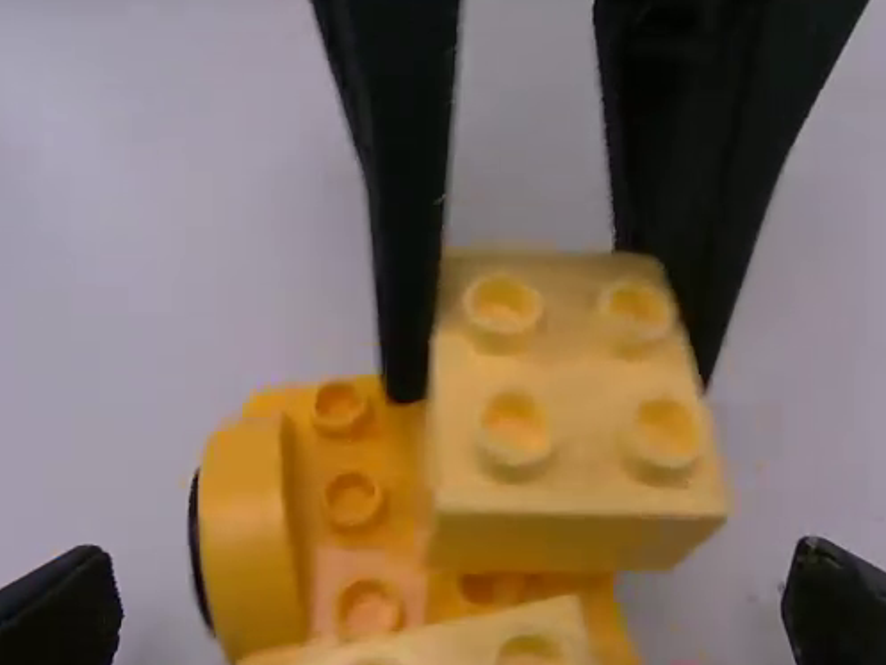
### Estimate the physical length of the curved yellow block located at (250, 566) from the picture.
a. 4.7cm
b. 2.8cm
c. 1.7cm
b. 2.8cm

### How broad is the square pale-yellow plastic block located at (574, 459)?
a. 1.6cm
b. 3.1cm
b. 3.1cm

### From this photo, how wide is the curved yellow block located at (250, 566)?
1.1cm

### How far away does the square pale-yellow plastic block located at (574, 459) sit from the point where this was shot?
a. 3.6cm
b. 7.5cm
b. 7.5cm

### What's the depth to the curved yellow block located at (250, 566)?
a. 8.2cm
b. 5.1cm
a. 8.2cm

